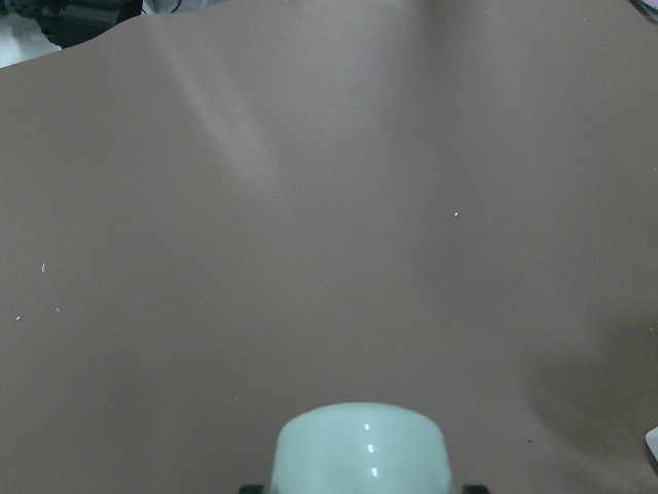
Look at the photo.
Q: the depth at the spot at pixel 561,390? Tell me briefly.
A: Estimated at 0.38 meters.
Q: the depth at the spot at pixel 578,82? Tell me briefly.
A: Depth: 0.48 meters.
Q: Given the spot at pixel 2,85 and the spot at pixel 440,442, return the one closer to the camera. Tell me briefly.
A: It's the spot at pixel 440,442.
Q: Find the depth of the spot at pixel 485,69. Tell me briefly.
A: Close to 0.48 meters.
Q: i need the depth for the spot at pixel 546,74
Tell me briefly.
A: It's roughly 0.48 meters from the lens.
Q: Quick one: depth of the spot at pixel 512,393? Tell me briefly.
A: Around 0.37 meters.
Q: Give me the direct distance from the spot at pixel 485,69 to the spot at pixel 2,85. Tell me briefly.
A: 0.45 meters
